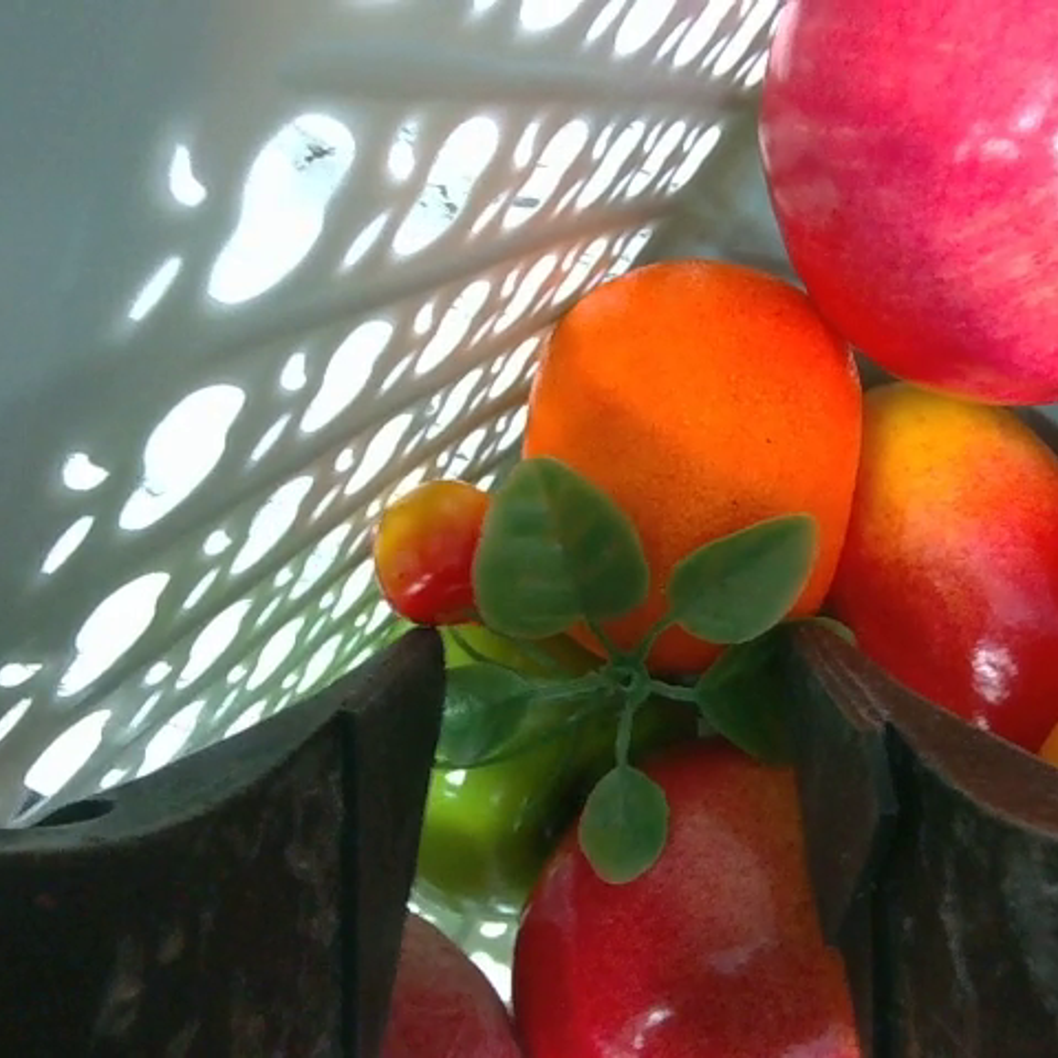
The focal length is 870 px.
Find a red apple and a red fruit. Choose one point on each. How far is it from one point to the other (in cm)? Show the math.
Red apple: pixel (1012, 208), depth ≈ 10.0 cm
Red fruit: pixel (430, 530), depth ≈ 12.8 cm
Gap across the image ≈ 8.3 cm
Depth gap = 12.8 − 10.0 = 2.8 cm
Total distance = √(gap across the image² + depth gap²) = √(8.3² + 2.8²) = 8.8 cm
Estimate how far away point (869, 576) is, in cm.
14.6
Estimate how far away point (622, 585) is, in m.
0.128
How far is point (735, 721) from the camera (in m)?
0.138
